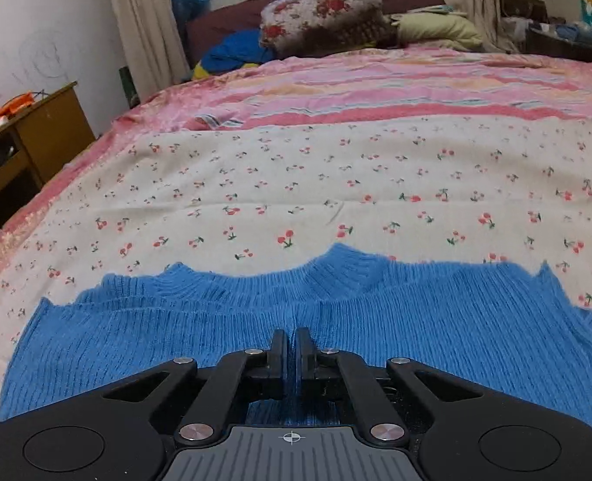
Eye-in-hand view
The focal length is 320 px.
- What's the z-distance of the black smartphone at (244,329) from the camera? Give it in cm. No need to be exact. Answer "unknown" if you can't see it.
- unknown
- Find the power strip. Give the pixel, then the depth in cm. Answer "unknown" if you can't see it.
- unknown
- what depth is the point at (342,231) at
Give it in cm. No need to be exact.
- 25 cm.
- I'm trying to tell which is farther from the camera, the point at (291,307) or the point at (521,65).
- The point at (521,65).
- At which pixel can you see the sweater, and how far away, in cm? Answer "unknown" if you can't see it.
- (205,328), 18 cm
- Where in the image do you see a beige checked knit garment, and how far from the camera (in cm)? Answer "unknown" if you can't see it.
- unknown
